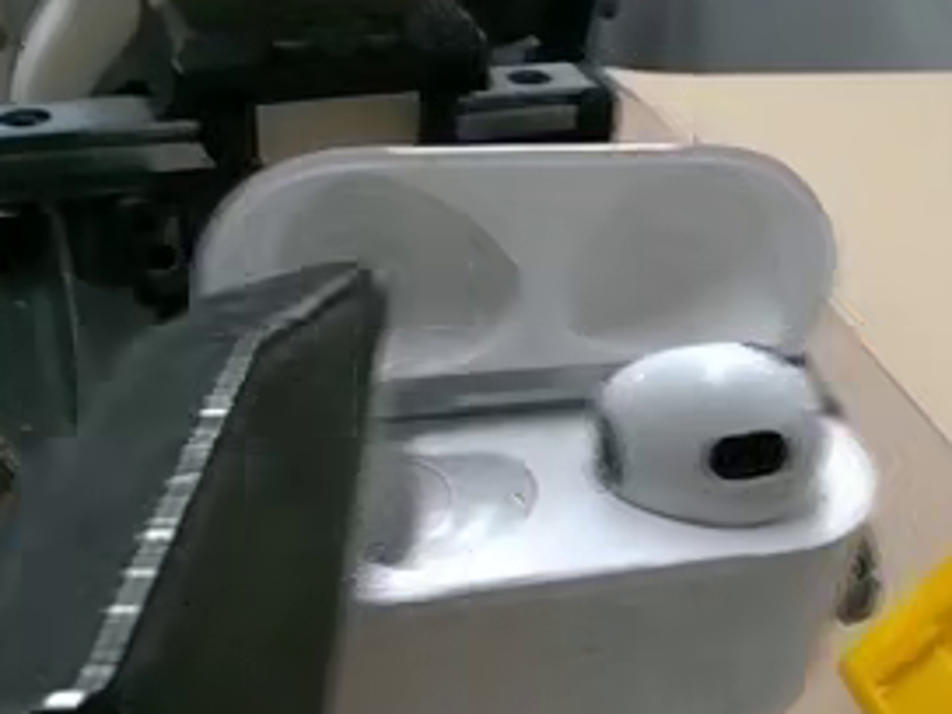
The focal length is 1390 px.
Set the gripper width for the half-seated earbud: how wide is it? No need to be exact.
About 0.02 m
Work out how far the half-seated earbud is from the camera's viewpoint. No need to be exact.
About 0.11 m
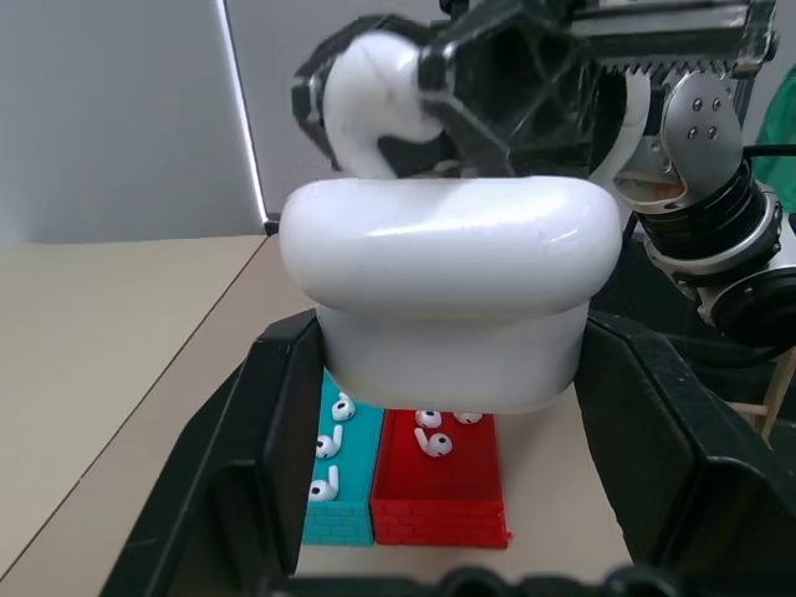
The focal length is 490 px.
Set the gripper width for the white case: how wide is it? No need to be exact.
About 0.04 m
Work out how far the white case is from the camera's viewpoint. No need to be exact.
About 0.07 m
